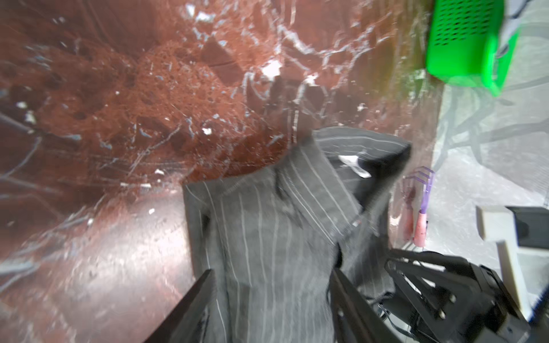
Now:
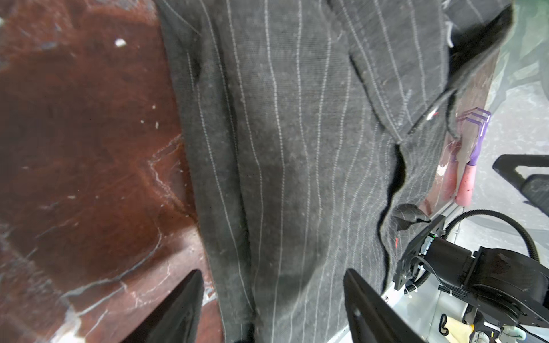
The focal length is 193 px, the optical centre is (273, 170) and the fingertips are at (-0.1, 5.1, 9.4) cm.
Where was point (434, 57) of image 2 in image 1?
[347, 203]
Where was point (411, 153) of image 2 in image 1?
[348, 242]
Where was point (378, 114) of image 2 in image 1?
[316, 231]
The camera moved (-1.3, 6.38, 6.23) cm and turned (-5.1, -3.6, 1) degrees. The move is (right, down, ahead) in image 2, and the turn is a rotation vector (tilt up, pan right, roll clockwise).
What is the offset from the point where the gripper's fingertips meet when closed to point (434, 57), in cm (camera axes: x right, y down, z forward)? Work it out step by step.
In image 1: (347, 203)
Lens distortion: small, but non-square pixels can throw off triangulation
Depth ≈ 9.2 cm
Right of the camera ≈ 7.7 cm
Down from the camera ≈ -5.1 cm
Offset = (right, down, depth) − fingertips = (7.7, -5.1, 9.2) − (-0.1, 5.1, 9.4) = (7.8, -10.2, -0.2) cm
If I closed now, would that point be between the fingertips? no
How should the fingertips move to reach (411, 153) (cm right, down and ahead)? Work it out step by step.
In image 1: (348, 242)
Lens distortion: small, but non-square pixels can throw off triangulation
Depth ≈ 13.8 cm
Right of the camera = (x − centre x) × depth / focal length = (411 − 273) × 13.8 / 193 = 9.9 cm
Down from the camera = (y − centre y) × depth / focal length = (153 − 170) × 13.8 / 193 = -1.2 cm
Offset = (right, down, depth) − fingertips = (9.9, -1.2, 13.8) − (-0.1, 5.1, 9.4) = (10.0, -6.3, 4.4) cm
If I closed now, would that point be between the fingertips? no
